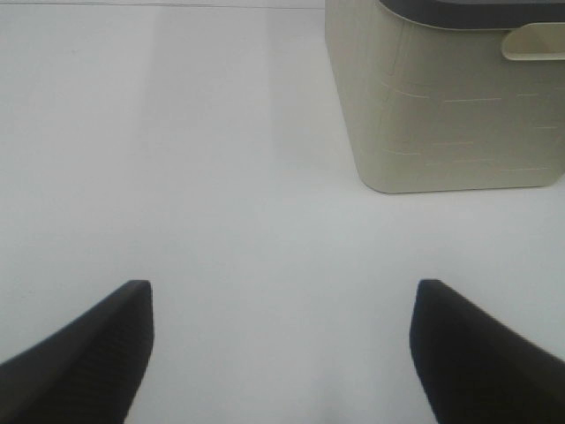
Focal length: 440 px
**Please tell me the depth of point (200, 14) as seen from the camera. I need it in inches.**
25.5 in

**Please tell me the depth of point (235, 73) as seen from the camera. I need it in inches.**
22.2 in

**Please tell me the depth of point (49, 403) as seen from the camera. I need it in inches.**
2.7 in

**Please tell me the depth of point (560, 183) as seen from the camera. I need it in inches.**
18.7 in

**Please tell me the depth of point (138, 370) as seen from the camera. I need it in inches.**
4.3 in

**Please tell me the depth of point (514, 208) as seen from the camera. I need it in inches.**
17.6 in

